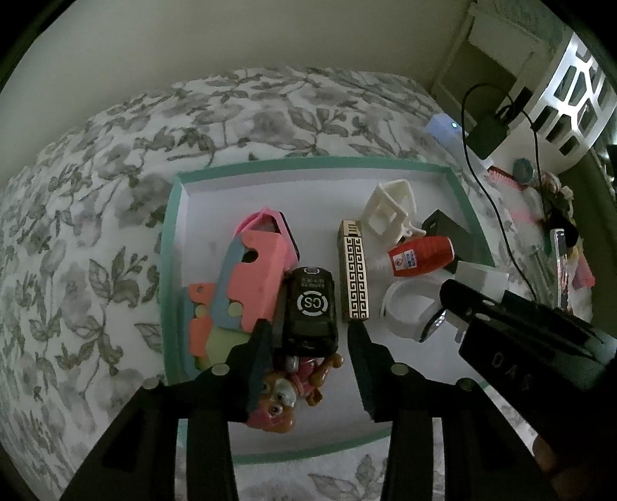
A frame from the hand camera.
is the camera less than 100 millimetres away from the surface at x=324, y=387
Yes or no? No
i need the depth for the surface at x=295, y=393
[mm] Just the number. 129
What's the range from the camera to the surface at x=341, y=213, in mm? Just the number. 213
Does the surface at x=502, y=311 sit beyond the 130 millimetres mark from the camera? Yes or no? No
